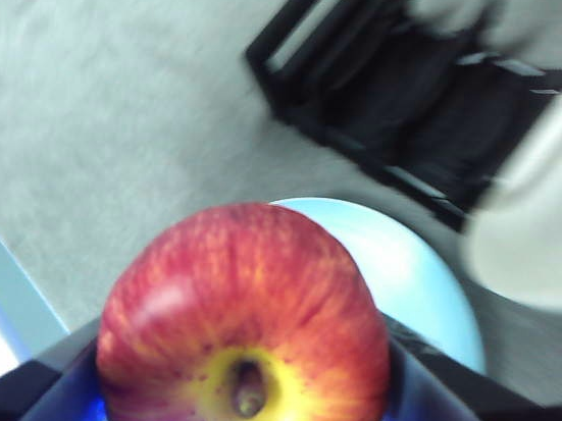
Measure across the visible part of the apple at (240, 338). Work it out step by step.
Actual size ≈ 6.4 cm
Endpoints: (98, 338), (388, 338)
Apparent size = 388 − 98 = 290 px
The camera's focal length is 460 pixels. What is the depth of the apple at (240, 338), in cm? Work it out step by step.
Distance from the camera = focal length × actual size / apparent size = 460 × 6.4 / 290 = 10.2 cm
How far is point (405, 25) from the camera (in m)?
0.33
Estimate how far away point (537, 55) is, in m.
0.32
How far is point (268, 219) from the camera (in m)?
0.10
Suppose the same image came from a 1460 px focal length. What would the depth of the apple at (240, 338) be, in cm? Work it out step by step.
Distance from the camera = focal length × actual size / apparent size = 1460 × 6.4 / 290 = 32.2 cm
